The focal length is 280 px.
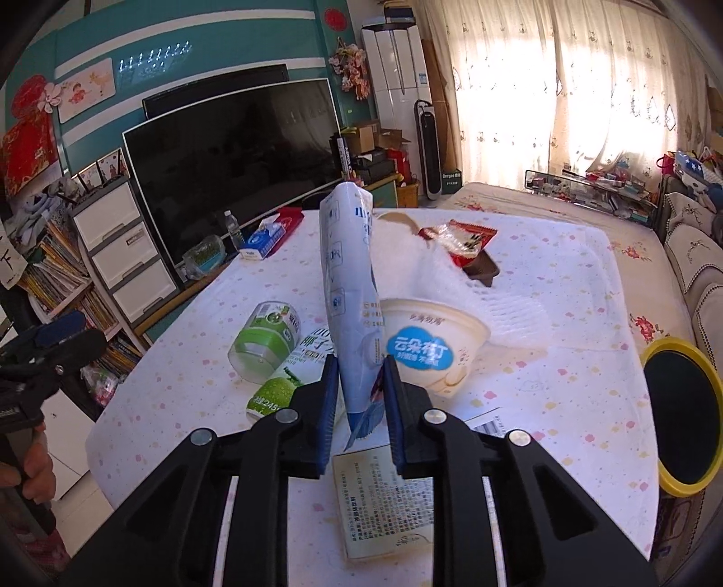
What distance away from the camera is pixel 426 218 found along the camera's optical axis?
0.42m

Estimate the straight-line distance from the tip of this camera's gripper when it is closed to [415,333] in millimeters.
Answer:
54

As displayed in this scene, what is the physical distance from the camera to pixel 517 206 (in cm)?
172.7

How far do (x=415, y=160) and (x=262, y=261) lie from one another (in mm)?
2261

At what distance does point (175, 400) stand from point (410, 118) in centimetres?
257.6

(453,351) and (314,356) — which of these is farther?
(314,356)

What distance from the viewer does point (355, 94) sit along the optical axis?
199.7cm

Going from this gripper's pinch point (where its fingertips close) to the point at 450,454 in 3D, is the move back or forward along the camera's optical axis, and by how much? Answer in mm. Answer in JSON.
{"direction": "back", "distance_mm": 70}

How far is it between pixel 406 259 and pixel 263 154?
1.69 meters

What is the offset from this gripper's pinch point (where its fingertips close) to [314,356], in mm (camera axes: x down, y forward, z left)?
(8, 68, 33)

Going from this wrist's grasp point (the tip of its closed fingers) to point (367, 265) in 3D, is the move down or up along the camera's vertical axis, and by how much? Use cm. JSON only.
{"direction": "up", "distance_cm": 5.0}

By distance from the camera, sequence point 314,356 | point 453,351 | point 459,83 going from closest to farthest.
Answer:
point 453,351 < point 314,356 < point 459,83

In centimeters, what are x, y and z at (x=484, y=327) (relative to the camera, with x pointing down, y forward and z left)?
(2.1, 17.5, -8.5)

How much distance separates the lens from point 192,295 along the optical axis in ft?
3.95

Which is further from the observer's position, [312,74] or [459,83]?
[459,83]

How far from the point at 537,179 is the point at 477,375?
252.6 centimetres

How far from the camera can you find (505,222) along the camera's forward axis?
0.37m

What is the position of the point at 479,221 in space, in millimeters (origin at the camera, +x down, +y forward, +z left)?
(-114, 385, -184)

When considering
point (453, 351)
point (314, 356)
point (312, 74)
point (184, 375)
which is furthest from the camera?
point (312, 74)

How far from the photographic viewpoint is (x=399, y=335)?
0.17 meters

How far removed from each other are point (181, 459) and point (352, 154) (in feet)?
7.21

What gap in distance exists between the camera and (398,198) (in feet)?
7.28

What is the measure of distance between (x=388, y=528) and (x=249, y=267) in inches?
16.84

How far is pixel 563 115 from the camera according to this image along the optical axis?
5.177ft

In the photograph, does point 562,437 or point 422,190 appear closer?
point 562,437

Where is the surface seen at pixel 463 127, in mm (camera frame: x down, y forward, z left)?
(-1689, 2271, -1051)

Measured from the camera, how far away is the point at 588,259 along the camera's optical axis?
0.949ft
